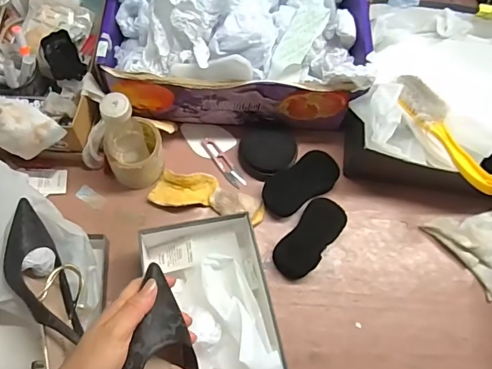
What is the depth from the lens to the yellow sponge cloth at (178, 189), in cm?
70.6
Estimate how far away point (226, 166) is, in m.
0.733
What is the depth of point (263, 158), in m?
0.691
